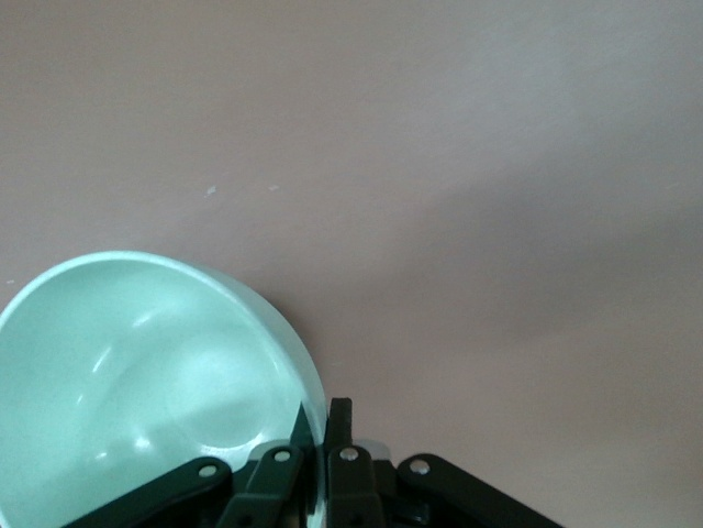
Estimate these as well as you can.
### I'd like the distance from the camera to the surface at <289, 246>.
0.381 meters

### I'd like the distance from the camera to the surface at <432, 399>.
0.388 meters

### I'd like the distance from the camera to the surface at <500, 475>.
0.391 meters

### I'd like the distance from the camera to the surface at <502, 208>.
0.356 meters

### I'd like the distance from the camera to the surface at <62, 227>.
0.401 meters

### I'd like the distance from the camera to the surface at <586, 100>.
0.336 meters

